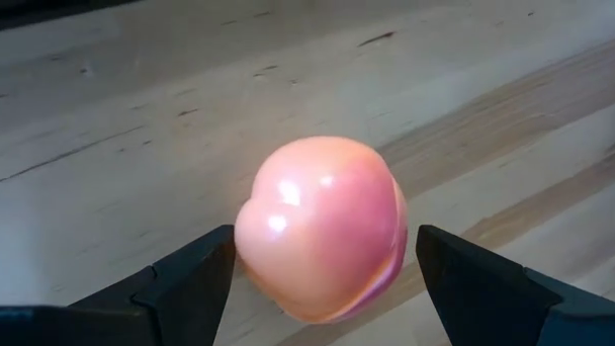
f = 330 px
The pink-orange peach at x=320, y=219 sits 2.1 centimetres from the gripper's fingertips.
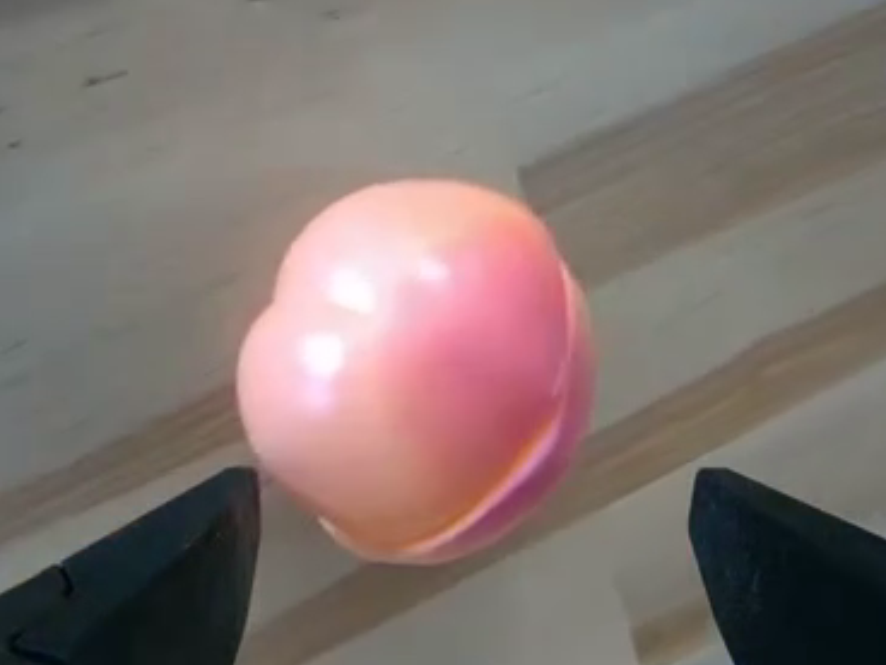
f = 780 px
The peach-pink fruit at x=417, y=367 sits 2.6 centimetres from the gripper's fingertips.
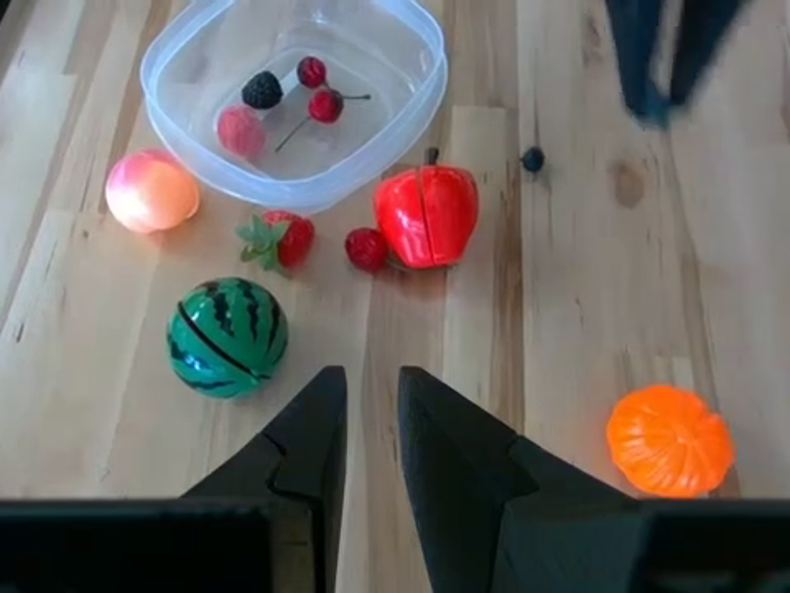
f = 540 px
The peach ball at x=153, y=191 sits 24.5 centimetres from the gripper's fingertips.
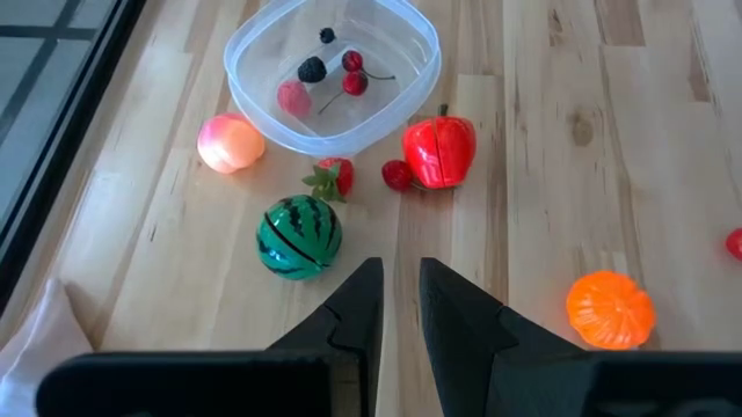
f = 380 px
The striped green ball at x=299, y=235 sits 15.3 centimetres from the gripper's fingertips.
